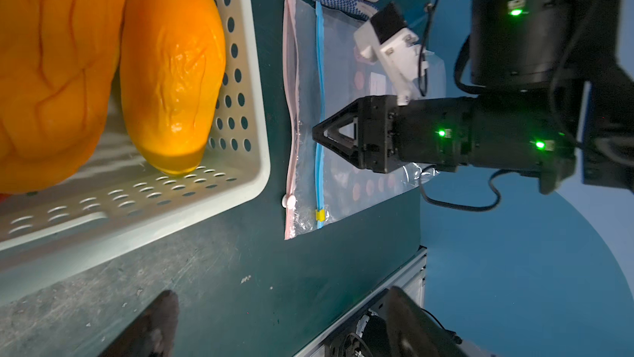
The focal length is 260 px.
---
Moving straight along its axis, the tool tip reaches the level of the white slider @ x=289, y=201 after 174 mm.
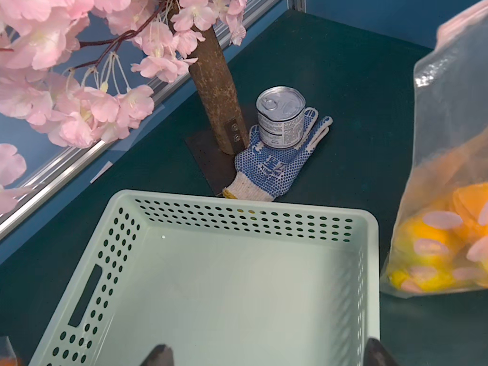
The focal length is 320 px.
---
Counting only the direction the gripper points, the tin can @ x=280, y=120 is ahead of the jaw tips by 381 mm.
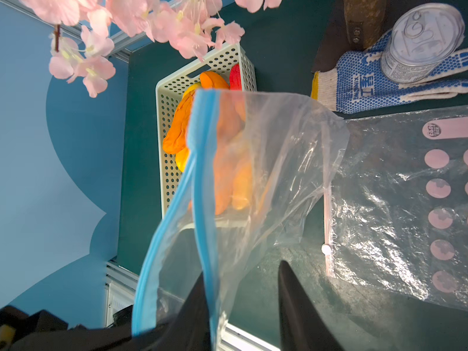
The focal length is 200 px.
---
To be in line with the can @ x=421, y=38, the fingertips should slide 228 mm right.
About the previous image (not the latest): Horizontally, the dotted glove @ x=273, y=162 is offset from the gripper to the right.
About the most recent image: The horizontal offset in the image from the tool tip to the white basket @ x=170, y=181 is 177 mm left.
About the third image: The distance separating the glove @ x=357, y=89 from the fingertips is 350 mm.
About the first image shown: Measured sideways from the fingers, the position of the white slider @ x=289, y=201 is 10 mm right.
